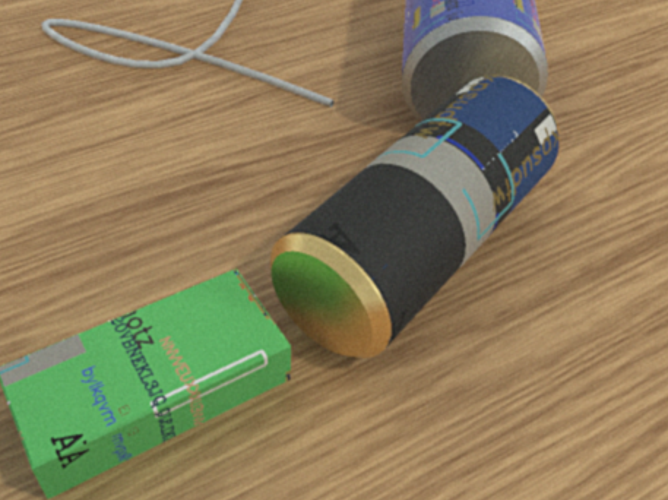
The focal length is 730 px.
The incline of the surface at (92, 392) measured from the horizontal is 0 degrees.
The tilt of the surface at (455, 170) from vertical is 68 degrees.
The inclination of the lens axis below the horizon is 47 degrees.
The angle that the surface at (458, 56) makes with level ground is 90 degrees.
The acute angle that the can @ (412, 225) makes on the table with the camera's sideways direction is 52 degrees.
